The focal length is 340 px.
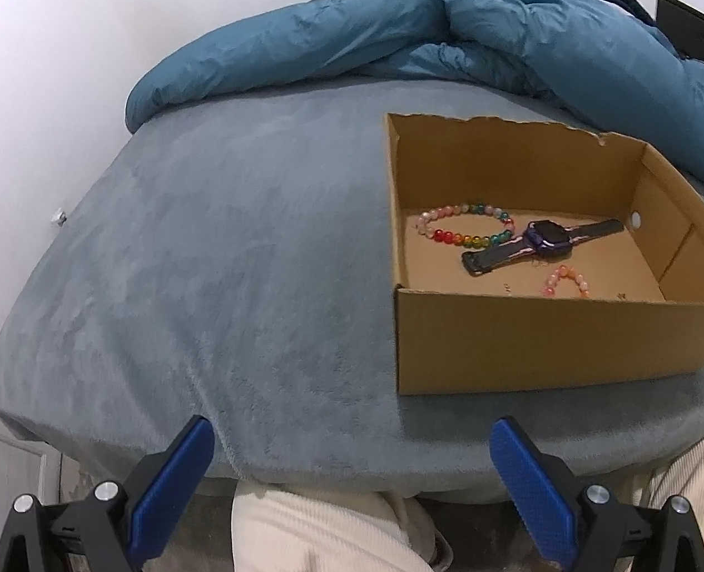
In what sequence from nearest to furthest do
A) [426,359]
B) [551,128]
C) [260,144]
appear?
[426,359]
[551,128]
[260,144]

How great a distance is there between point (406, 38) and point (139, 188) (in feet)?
1.95

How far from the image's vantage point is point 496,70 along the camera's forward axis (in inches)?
20.88

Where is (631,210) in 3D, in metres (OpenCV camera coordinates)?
(0.325, -0.100, 0.294)

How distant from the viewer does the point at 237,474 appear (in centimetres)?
21.2

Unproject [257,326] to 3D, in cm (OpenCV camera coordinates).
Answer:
(-7.8, 3.3, 27.3)

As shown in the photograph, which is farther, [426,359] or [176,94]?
[176,94]

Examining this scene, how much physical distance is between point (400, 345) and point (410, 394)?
0.220 feet

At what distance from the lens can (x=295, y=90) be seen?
645 mm

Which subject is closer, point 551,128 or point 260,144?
point 551,128

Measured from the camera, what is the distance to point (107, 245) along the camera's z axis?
377mm

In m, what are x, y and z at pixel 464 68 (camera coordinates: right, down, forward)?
(0.222, -0.443, 0.559)

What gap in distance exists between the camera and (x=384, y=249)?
0.32m

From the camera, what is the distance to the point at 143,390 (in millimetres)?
241

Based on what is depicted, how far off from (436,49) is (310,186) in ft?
1.56

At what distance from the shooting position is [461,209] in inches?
12.49

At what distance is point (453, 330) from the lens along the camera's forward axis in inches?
6.01

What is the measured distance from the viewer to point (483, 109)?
0.50 m

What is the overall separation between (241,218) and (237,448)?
0.848 feet

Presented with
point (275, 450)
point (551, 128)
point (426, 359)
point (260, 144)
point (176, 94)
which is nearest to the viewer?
point (426, 359)

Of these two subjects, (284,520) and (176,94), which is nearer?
(284,520)

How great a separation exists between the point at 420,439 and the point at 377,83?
2.176 feet

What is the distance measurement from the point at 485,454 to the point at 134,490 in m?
0.20
